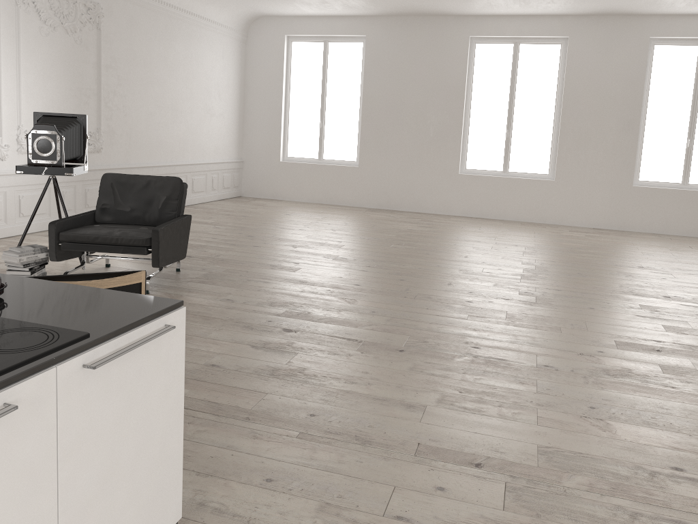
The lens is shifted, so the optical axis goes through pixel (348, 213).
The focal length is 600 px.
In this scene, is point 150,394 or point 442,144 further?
point 442,144

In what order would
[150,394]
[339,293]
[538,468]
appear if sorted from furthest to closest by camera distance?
[339,293], [538,468], [150,394]

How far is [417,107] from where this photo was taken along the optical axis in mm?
11897

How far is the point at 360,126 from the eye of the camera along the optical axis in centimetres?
1228

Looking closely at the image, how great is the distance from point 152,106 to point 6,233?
134 inches

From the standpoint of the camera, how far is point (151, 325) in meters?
1.84

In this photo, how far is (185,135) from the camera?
10.9 metres

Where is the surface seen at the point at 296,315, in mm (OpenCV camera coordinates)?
(-420, 820, 4858)

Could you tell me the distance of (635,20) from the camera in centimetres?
1061

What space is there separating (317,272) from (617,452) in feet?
12.7

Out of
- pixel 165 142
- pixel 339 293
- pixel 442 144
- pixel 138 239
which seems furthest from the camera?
pixel 442 144

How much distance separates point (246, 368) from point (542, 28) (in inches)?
374

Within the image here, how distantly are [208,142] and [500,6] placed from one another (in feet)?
19.5

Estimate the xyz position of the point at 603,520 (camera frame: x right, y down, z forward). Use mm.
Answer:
(1013, 1221, 2398)

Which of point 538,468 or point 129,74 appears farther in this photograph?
point 129,74

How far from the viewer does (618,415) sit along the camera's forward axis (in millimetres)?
3358

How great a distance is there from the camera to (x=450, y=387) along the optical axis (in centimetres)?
361

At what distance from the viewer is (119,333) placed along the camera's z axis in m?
1.71

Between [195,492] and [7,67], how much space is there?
6.48m

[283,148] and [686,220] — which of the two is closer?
[686,220]

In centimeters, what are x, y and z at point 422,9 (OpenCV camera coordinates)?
(135, -376, 1112)

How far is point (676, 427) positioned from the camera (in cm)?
325

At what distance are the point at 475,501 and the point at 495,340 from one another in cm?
213
